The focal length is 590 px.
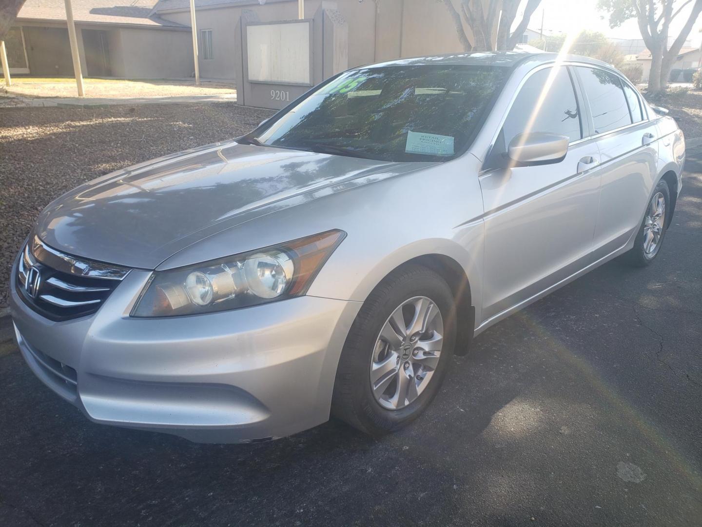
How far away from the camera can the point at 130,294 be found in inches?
85.8

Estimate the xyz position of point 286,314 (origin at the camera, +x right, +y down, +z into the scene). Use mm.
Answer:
(-239, 186, 2168)

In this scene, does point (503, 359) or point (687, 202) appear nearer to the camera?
point (503, 359)

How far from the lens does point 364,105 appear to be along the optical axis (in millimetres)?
3781

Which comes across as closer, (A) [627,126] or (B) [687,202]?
(A) [627,126]

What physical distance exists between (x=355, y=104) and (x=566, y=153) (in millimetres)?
1375

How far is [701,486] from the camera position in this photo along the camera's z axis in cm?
246

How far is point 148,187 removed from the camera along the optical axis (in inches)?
116

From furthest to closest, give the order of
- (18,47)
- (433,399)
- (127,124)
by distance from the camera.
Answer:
(18,47), (127,124), (433,399)

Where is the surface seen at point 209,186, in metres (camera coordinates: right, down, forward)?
(-0.69, -0.37, 2.84)

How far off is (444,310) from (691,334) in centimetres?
205

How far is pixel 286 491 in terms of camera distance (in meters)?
2.44

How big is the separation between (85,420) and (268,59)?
12.9m

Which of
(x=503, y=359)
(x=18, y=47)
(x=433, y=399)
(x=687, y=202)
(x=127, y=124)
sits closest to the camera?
(x=433, y=399)

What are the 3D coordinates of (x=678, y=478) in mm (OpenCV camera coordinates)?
(1400, 917, 2506)

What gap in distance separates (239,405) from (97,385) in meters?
0.54

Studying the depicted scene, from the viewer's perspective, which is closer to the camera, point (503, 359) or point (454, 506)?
point (454, 506)

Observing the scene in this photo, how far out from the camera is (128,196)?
9.34ft

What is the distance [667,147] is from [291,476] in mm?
4217

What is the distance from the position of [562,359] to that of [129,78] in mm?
27640

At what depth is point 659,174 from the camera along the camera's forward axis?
15.5 ft

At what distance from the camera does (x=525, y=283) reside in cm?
340

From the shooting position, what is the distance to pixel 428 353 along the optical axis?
2879 mm
